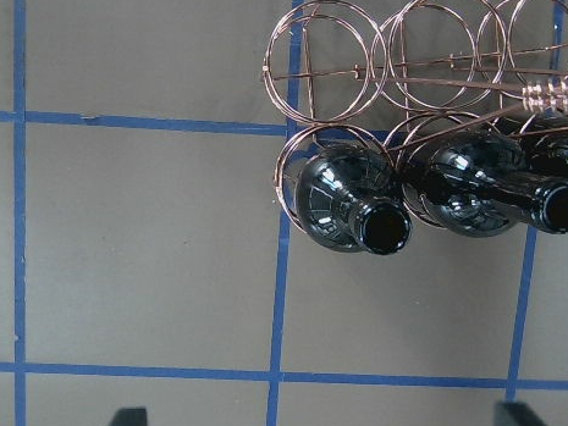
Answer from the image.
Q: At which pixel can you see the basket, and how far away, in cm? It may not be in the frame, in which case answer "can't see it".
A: column 327, row 50, 50.5 cm
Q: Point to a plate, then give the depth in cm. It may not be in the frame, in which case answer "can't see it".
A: can't see it
